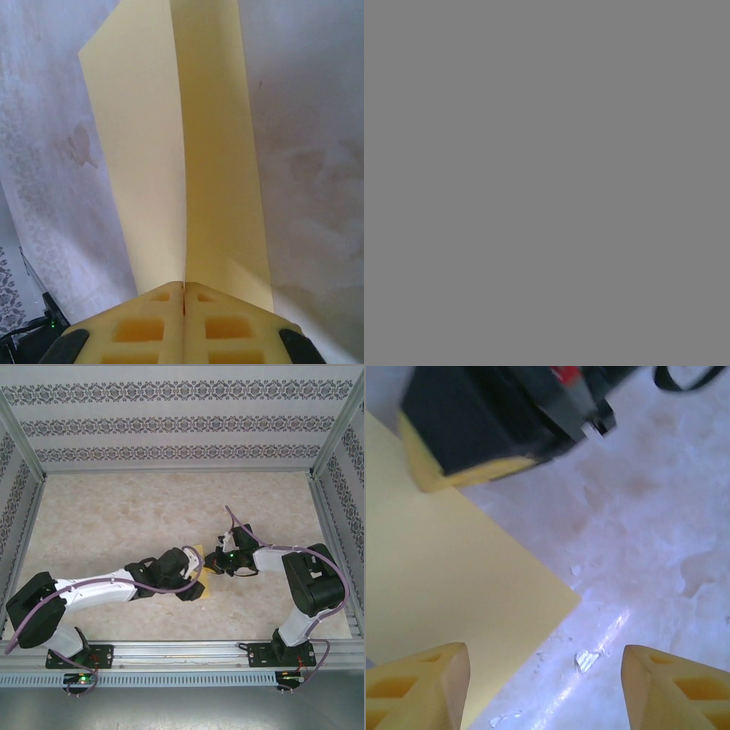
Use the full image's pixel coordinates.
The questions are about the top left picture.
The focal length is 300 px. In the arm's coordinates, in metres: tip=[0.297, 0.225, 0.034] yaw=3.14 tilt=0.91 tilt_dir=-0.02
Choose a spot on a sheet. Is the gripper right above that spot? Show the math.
Sheet: at (166, 151)
Spot straight below the gripper: (228, 270)
Offset right in the picture ≈ -0.034 m
Offset up in the picture ≈ 0.034 m
Picture right, in the arm's axes = (cos(yaw), sin(yaw)) = (cos(3.14), sin(3.14)) = (-1.000, 0.002)
Picture up, in the arm's axes = (-sin(yaw), cos(yaw)) = (-0.002, -1.000)
Move = offset right × picture right + offset up × picture up = -0.034 × (-1.000, 0.002) + 0.034 × (-0.002, -1.000) = (0.034, -0.034) m
Goal = tip + move = (0.297, 0.225) + (0.034, -0.034) = (0.331, 0.191) m
Length of the move = √(0.034² + (-0.034)²) = 0.048 m
Lined up (within 0.02 m)? 0.048 ≥ 0.02, so no
